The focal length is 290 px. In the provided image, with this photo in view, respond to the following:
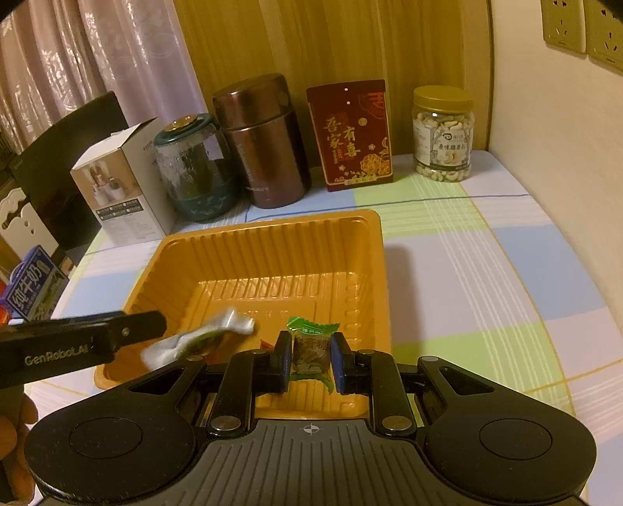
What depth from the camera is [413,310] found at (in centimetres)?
27.9

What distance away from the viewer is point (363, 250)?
287mm

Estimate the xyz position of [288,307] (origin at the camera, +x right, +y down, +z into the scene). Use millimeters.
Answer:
(-27, 42, 312)

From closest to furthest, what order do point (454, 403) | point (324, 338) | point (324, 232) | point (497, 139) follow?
point (454, 403)
point (324, 338)
point (324, 232)
point (497, 139)

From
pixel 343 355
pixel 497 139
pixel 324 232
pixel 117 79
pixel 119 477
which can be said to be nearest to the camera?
pixel 119 477

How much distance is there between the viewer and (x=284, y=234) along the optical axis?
31.1 centimetres

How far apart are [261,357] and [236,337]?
0.22 metres

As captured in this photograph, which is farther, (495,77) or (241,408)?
(495,77)

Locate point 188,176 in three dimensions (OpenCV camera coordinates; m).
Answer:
(-0.186, -0.137, 0.391)

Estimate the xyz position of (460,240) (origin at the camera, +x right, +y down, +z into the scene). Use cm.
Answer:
(18.3, -3.5, 32.8)

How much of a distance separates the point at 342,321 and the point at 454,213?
8.76 inches

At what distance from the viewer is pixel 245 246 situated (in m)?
0.33

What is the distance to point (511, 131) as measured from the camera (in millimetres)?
374

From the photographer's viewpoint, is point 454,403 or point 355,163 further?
point 355,163

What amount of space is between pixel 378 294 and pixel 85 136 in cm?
80.7

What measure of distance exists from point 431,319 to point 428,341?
0.083 feet

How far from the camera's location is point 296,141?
0.40 metres

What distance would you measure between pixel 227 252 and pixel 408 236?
0.22 m

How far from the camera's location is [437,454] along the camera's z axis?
4.5 cm

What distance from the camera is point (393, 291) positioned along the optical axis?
29.9 cm

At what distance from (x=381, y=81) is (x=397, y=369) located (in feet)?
1.19

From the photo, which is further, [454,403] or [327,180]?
[327,180]

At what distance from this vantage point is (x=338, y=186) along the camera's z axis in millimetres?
438
